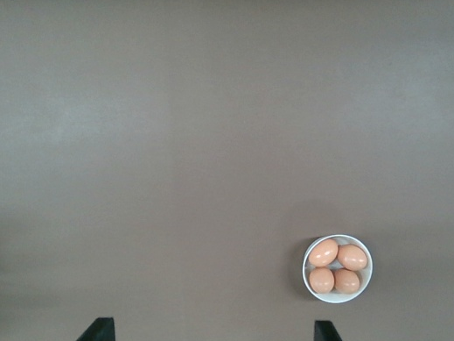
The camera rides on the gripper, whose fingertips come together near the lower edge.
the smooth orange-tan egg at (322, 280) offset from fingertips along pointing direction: 0.398 m
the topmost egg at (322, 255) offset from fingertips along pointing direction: 0.402 m
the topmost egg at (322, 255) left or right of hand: Right
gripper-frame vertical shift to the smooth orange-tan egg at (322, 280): 0.118 m down
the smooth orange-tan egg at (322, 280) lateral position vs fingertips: 0.154 m to the right
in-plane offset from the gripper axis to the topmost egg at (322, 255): 0.154 m to the right and 0.075 m down
